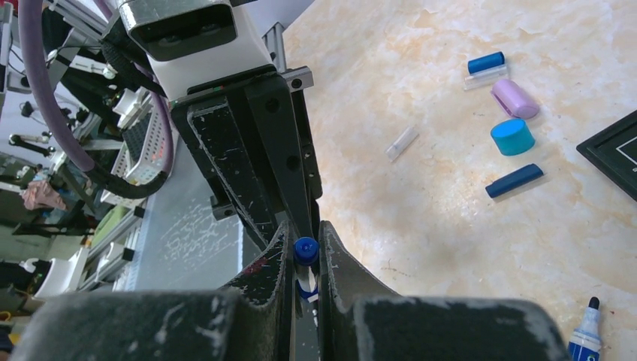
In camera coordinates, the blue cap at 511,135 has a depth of 25.6 centimeters.
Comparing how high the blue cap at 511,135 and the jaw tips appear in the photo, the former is higher.
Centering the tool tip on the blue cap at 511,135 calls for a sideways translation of 15.8 centimeters right.
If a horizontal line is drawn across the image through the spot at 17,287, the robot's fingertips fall above it.
